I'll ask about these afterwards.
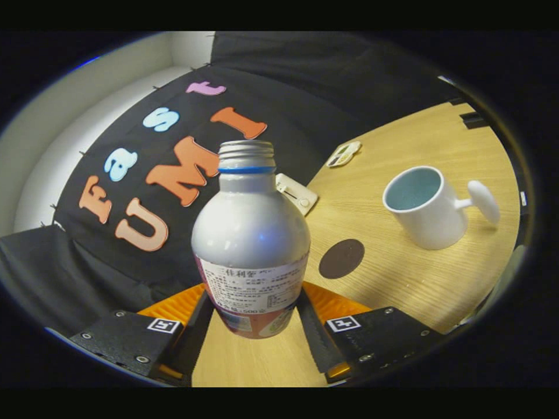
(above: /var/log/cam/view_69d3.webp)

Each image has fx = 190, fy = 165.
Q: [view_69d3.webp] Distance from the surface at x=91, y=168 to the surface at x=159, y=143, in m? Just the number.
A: 0.424
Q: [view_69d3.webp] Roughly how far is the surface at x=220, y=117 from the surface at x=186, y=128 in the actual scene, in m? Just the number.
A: 0.153
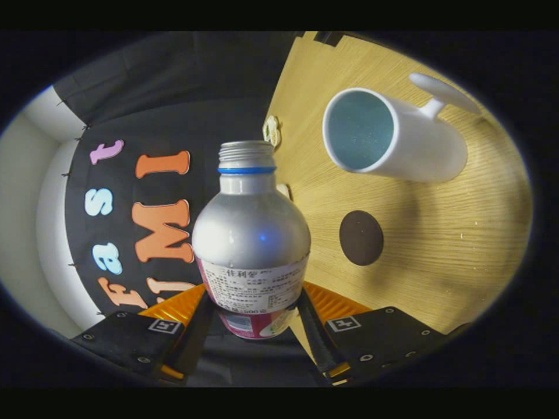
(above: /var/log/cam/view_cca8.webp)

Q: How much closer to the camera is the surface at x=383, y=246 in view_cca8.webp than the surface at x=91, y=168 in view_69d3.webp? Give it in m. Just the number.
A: 0.397
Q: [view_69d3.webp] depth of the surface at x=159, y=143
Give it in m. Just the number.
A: 0.642
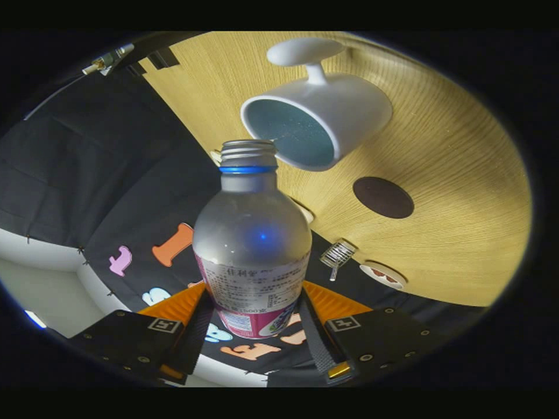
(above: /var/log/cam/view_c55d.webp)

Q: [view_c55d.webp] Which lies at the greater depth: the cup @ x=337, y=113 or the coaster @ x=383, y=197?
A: coaster
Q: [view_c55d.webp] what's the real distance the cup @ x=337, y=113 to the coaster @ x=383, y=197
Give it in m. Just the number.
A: 0.161
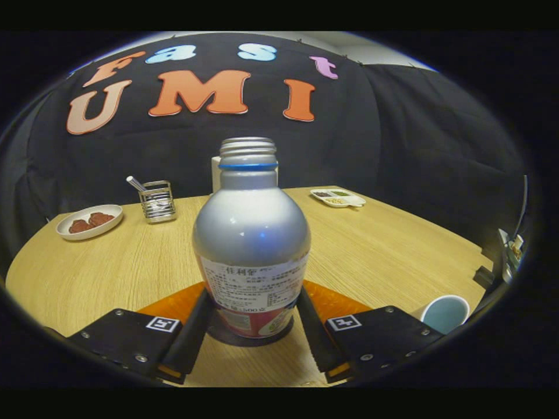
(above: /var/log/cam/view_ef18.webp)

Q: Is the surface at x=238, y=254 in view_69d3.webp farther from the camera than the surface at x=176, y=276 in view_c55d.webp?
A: Nope.
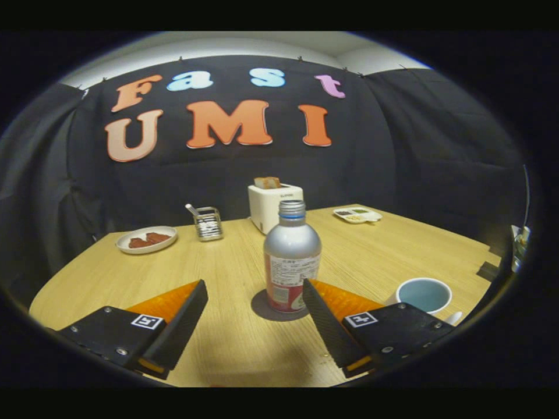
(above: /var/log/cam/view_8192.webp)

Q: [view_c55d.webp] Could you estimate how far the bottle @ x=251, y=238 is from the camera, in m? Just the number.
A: 0.078
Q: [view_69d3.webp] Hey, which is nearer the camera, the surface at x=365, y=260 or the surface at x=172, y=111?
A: surface at x=365, y=260
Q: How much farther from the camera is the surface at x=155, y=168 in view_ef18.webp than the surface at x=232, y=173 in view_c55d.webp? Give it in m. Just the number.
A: 0.400
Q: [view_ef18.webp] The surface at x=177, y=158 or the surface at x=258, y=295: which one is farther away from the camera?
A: surface at x=177, y=158
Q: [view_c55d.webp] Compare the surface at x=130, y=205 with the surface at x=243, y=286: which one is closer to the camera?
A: surface at x=243, y=286
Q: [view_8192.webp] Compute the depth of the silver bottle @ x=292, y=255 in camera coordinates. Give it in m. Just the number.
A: 0.195
